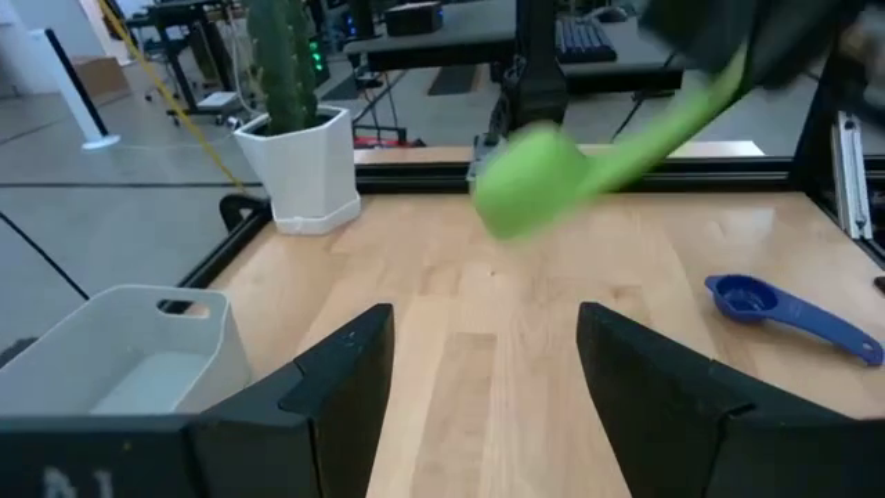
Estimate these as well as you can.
In the gripper's forward direction, the gap from the tips to the dark blue measuring cup measures 26.3 centimetres.
With respect to the gripper tips, the lateral displacement of the dark blue measuring cup is 26.2 centimetres right.
